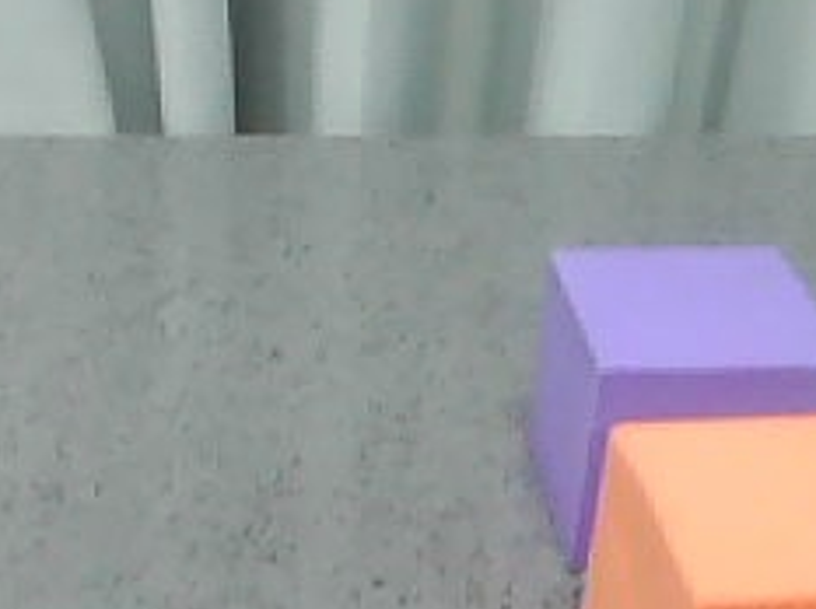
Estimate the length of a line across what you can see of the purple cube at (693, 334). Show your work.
True size ~ 7.7 cm
Opposite edges: (534, 431), (797, 271)
Size in the image = sqrt((797 - 534)**2 + (431 - 271)**2) = 308 px
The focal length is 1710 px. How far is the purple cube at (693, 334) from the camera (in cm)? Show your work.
Distance = focal length * true size / size in the image = 1710 * 7.7 / 308 = 42.8 cm
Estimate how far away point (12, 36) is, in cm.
62.4
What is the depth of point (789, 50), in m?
0.67
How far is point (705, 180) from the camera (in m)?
0.62
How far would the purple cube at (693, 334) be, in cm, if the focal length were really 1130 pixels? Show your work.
Distance = focal length * true size / size in the image = 1130 * 7.7 / 308 = 28.2 cm
